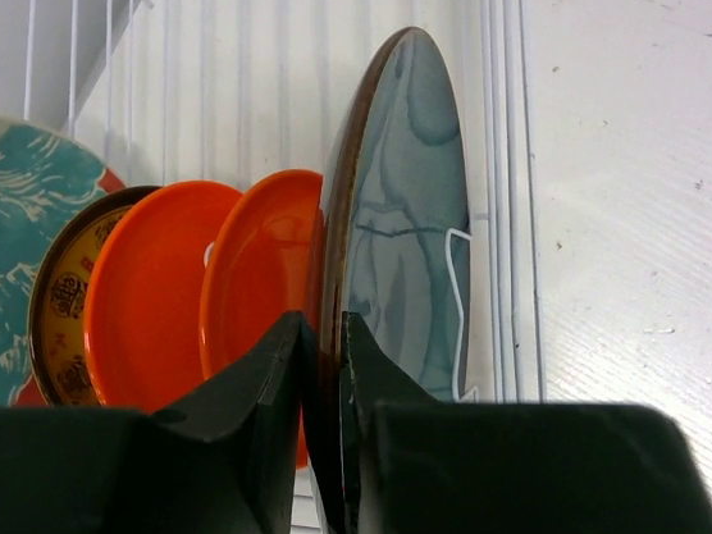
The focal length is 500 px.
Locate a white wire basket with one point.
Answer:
(247, 31)

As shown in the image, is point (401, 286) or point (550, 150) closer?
point (401, 286)

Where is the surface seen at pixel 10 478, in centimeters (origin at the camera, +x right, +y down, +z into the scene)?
(-2.3, 1.4, 3.2)

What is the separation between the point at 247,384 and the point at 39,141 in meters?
0.250

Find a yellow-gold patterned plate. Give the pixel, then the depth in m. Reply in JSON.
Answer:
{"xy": [62, 292], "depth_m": 0.233}

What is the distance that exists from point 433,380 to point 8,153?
0.246m

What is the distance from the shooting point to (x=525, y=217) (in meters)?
0.299

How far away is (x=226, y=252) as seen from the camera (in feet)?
0.740

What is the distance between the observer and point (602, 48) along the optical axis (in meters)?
0.294

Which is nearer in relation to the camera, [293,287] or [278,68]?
[293,287]

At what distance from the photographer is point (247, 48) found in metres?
0.354

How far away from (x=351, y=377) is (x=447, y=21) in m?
0.291

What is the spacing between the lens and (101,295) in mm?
212

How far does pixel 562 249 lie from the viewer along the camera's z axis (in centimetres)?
29.4

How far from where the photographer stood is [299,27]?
0.344 meters

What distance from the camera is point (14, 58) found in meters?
0.412

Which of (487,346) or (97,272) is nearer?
(97,272)

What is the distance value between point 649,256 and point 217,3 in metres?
0.336

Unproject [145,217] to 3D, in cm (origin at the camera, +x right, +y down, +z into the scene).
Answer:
(-9.9, -2.4, 23.0)
